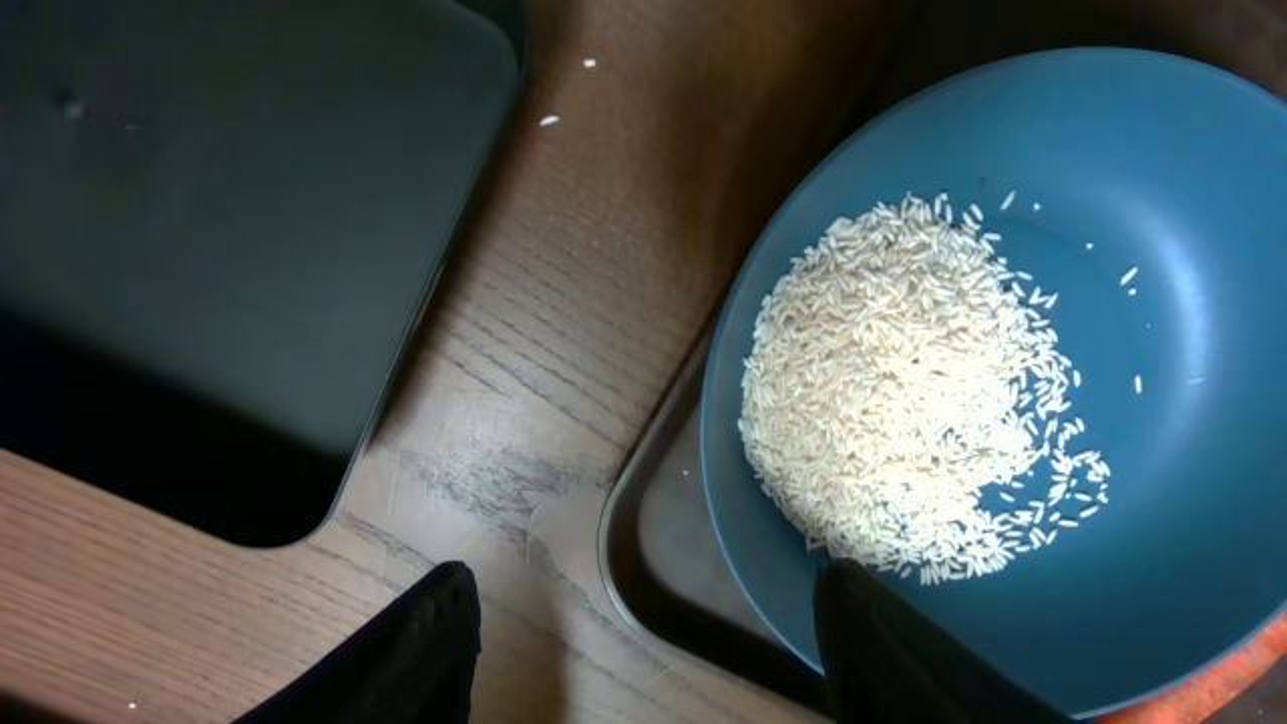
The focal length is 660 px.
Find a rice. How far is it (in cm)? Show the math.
Pixel: (887, 425)
Endpoints: (752, 466), (1054, 335)
Apparent span = √((1054 − 752)² + (466 − 335)²) = 329 px
Physical span ≈ 11.5 cm
Depth = focal length × physical span / apparent span = 660 × 11.5 / 329 = 23.1 cm
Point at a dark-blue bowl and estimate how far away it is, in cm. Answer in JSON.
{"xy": [1129, 137], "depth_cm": 19.4}
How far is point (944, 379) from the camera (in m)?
0.22
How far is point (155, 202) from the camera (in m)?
0.21
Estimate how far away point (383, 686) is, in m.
0.06
